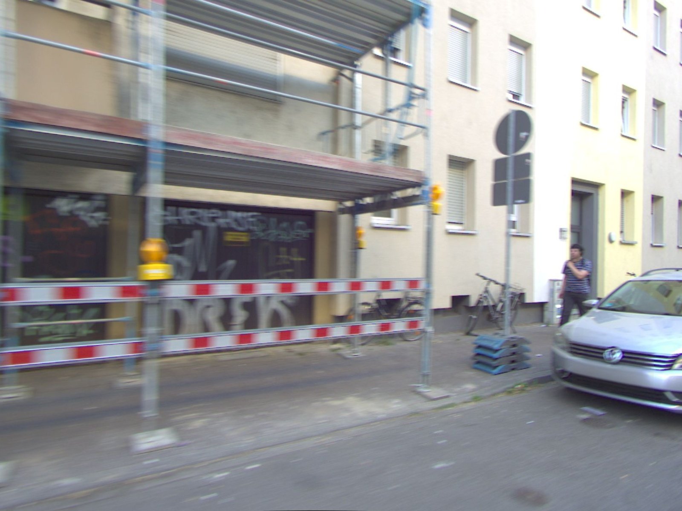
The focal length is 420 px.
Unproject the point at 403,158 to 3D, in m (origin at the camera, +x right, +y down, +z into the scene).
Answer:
(1.12, -1.71, 7.75)

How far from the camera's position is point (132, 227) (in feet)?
15.8

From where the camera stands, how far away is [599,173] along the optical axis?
1141 cm

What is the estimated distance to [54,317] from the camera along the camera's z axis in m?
4.86

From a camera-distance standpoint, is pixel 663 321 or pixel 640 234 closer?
pixel 663 321

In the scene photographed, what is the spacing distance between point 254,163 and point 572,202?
10419mm

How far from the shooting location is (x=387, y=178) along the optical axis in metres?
5.02

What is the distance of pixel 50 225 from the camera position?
4.87 meters

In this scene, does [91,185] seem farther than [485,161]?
No

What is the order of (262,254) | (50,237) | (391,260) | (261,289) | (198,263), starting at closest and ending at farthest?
1. (261,289)
2. (50,237)
3. (198,263)
4. (262,254)
5. (391,260)

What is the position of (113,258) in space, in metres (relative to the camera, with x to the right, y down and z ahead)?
(-2.89, 0.03, 5.17)

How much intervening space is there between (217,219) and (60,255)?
79.1 inches

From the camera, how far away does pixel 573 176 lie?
10.9 metres

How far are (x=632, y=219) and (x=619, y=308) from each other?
8.87 metres

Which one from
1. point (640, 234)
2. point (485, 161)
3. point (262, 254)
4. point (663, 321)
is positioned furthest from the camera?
point (640, 234)

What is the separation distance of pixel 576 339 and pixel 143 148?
483cm

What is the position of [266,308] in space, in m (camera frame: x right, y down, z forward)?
(-1.17, 0.79, 6.46)

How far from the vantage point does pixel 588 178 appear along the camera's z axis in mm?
11096

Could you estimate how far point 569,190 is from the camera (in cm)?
1147

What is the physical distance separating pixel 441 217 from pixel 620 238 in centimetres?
680

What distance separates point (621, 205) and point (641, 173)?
1.21m

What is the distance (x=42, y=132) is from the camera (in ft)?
10.6

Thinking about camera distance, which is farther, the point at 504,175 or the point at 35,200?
the point at 504,175
